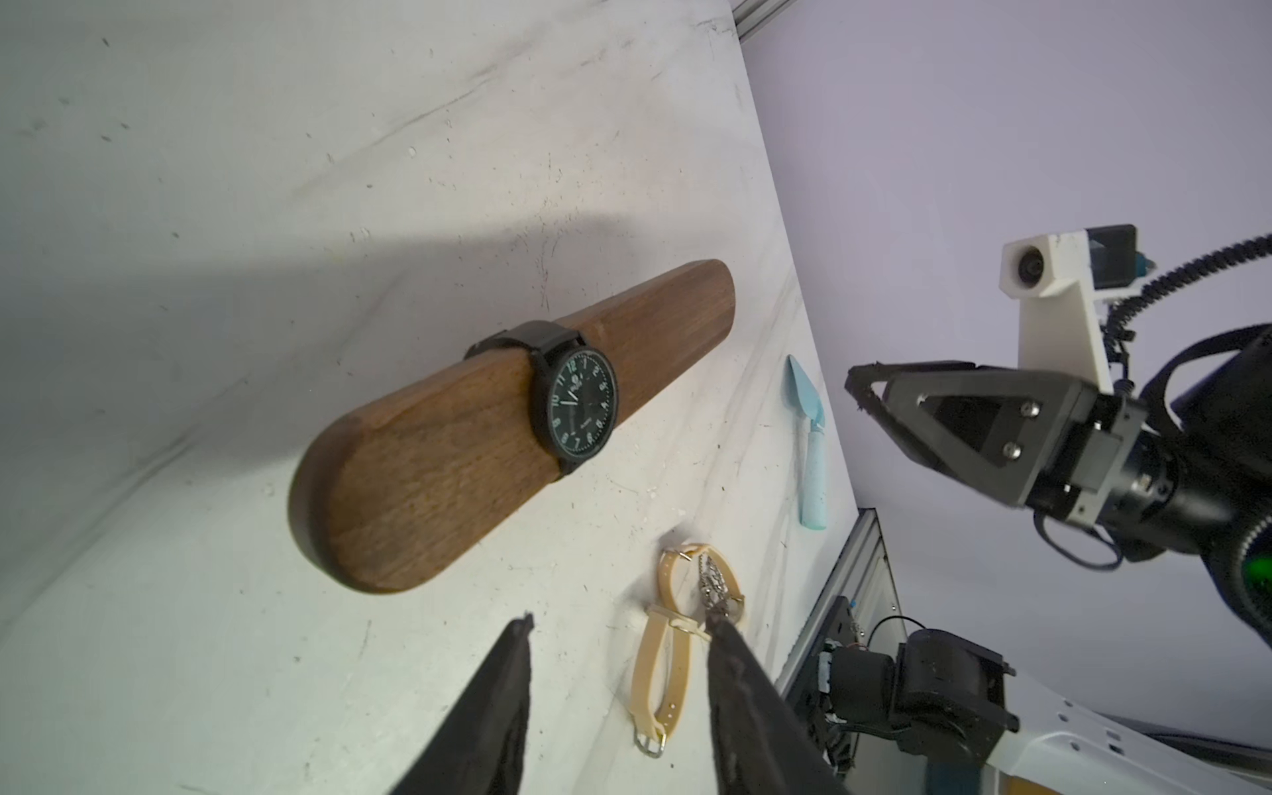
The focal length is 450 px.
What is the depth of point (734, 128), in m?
0.55
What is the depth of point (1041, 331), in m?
0.25
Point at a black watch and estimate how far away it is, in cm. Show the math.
Location: (576, 385)
Endpoints: (512, 329), (605, 442)
Span in pixels = sqrt((605 - 512)^2 + (442 - 329)^2) = 146 px
Actual span: about 5.4 cm
Distance = focal length * actual span / span in pixels = 450 * 5.4 / 146 = 16.6 cm
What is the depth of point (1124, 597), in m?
0.56
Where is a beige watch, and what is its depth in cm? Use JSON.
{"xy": [717, 583], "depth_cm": 34.7}
